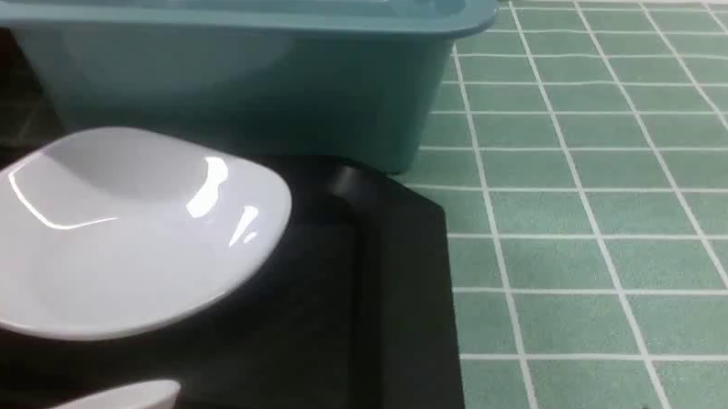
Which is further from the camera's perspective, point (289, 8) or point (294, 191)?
point (289, 8)

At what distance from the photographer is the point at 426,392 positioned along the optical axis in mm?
266

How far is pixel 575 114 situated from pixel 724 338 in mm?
194

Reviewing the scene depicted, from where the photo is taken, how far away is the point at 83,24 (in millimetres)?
366

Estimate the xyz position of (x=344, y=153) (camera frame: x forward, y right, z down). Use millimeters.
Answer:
(429, -10, -26)

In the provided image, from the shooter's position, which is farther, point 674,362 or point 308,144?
point 308,144

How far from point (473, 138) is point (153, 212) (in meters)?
0.18

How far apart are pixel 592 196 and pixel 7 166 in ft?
0.90

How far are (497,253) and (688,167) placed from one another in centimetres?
13.7

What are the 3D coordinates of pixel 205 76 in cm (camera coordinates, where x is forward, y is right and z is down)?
(39.3, -7.2, -5.8)

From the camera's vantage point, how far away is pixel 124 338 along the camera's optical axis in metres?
0.32

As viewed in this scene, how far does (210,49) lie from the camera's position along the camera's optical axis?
379 mm

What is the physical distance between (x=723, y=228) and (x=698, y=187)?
3.8 cm

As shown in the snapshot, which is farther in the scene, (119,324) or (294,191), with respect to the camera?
(294,191)

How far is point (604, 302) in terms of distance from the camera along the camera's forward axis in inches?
13.69

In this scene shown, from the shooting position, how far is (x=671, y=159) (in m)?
0.45

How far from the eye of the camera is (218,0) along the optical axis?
0.64 m

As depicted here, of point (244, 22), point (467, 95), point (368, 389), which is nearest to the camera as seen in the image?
point (368, 389)

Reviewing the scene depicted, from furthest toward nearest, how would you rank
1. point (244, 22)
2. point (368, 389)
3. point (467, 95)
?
point (467, 95) > point (244, 22) > point (368, 389)

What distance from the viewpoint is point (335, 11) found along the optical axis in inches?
24.62

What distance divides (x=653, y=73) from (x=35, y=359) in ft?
1.33

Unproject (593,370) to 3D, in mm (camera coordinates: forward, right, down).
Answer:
(315, 89, 64)

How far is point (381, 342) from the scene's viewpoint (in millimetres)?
287
